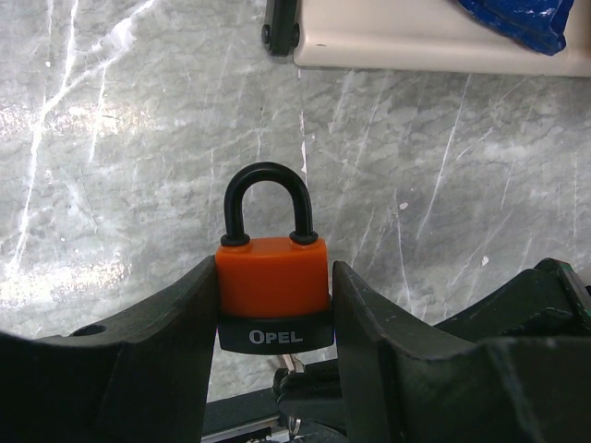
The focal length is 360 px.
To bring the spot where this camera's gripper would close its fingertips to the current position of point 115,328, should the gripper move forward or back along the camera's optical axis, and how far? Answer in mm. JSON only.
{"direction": "back", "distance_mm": 73}

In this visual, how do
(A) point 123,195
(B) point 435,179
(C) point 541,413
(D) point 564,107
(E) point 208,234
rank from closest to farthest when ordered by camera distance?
(C) point 541,413
(A) point 123,195
(E) point 208,234
(B) point 435,179
(D) point 564,107

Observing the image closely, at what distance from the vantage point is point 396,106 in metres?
0.284

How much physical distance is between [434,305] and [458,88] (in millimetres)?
189

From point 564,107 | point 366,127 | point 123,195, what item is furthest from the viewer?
point 564,107

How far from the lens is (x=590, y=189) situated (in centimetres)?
36.5

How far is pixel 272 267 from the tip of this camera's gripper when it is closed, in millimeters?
20

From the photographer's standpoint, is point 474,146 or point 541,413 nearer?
point 541,413

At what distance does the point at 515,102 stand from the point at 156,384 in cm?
36.2

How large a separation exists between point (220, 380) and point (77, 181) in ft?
0.570

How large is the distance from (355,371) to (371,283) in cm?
21.7

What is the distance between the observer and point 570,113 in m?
0.340

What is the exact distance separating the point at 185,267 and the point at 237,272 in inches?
5.32

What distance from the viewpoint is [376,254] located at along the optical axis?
0.299 meters

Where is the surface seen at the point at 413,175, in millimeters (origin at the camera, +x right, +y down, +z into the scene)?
(98, -40, 298)

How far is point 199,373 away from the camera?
0.106m

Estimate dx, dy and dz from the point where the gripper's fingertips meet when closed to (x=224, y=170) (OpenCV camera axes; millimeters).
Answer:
(-42, -55, 102)

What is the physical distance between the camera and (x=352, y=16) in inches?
9.19

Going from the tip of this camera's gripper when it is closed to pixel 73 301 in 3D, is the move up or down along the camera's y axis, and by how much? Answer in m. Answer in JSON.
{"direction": "down", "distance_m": 0.033}

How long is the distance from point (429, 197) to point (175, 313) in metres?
0.265

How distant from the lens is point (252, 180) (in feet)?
0.425

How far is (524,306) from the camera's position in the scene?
12.8 cm

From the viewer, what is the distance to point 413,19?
0.247 metres

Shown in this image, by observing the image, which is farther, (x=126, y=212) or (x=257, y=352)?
(x=126, y=212)

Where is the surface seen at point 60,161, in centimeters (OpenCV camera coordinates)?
(-14.4, -3.9, 22.0)

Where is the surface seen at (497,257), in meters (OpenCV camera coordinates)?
(0.192, 0.032, 0.340)

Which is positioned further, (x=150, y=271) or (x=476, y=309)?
(x=150, y=271)
